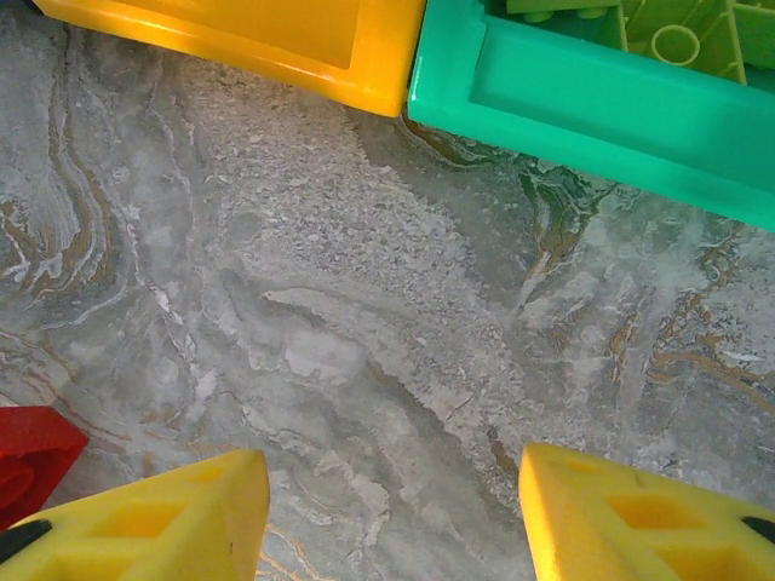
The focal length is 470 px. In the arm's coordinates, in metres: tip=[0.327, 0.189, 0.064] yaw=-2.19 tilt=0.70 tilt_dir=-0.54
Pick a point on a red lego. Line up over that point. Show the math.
Red lego: pixel (30, 458)
Where the gripper would land: (405, 452)
Gap right in the picture ≈ -0.101 m
Gap up in the picture ≈ 0.000 m
Picture right, in the arm's axes = (cos(yaw), sin(yaw)) = (cos(-2.19), sin(-2.19)) = (-0.580, -0.814)
Picture up, in the arm's axes = (-sin(yaw), cos(yaw)) = (0.814, -0.580)
Move = gap right * picture right + gap up * picture up = -0.101 * (-0.580, -0.814) + 0.000 * (0.814, -0.580) = (0.059, 0.082) m
Goal = tip + move = (0.327, 0.189) + (0.059, 0.082) = (0.386, 0.271) m
Length of the move = sqrt(0.059^2 + 0.082^2) = 0.101 m
Already lined up (within 0.02 m)? 0.101 >= 0.02, so no
